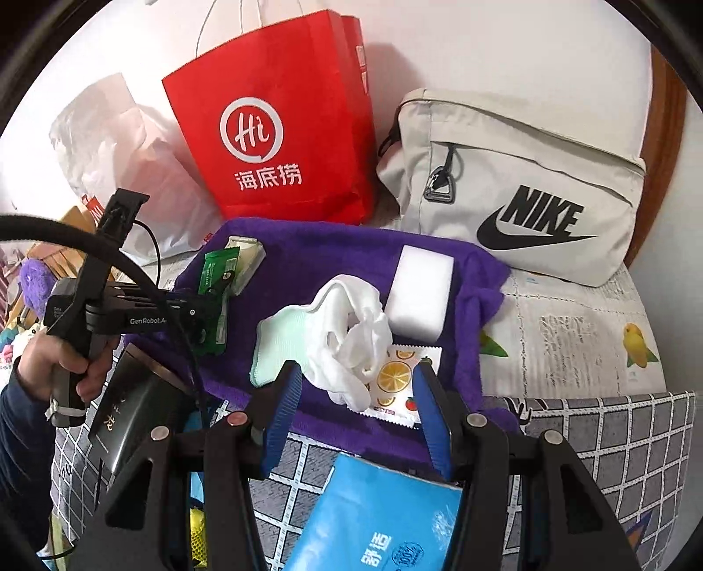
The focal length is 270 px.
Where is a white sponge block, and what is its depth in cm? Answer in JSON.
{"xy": [419, 294], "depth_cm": 22.2}
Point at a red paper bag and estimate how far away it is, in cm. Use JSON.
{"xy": [281, 131], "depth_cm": 23.9}
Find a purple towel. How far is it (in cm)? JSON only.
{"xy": [333, 254], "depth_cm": 30.7}
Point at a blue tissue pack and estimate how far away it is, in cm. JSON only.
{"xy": [377, 518], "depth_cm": 10.8}
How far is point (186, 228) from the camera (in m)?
0.341
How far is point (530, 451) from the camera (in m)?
0.063
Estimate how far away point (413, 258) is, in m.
0.243
